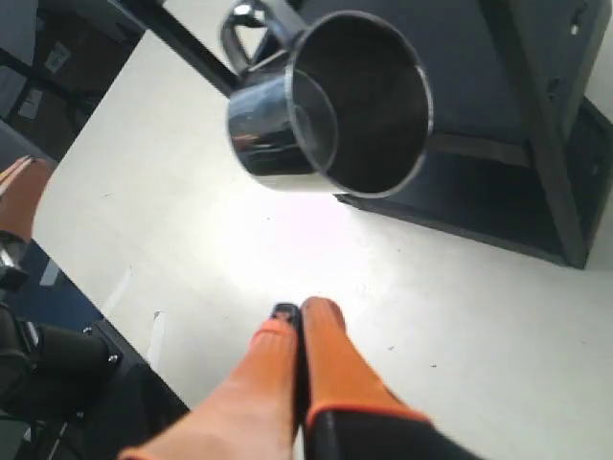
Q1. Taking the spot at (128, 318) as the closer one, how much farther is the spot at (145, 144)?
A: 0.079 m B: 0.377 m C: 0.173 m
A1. C: 0.173 m

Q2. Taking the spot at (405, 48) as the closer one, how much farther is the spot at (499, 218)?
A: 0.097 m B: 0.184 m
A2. B: 0.184 m

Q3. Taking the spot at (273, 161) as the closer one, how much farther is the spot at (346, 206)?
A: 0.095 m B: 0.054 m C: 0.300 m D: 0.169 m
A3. C: 0.300 m

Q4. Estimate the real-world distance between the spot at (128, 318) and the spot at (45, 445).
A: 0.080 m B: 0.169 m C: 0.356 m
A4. B: 0.169 m

